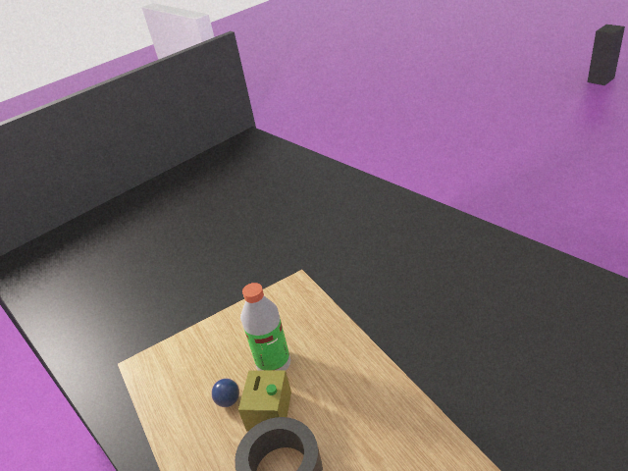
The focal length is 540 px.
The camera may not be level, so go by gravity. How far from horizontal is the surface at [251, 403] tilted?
~0 deg
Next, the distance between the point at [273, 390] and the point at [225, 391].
~3 inches
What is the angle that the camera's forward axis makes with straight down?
~53 deg
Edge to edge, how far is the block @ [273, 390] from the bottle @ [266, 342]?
~1 inch
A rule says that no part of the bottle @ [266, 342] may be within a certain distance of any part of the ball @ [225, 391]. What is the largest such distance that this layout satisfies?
~2 inches
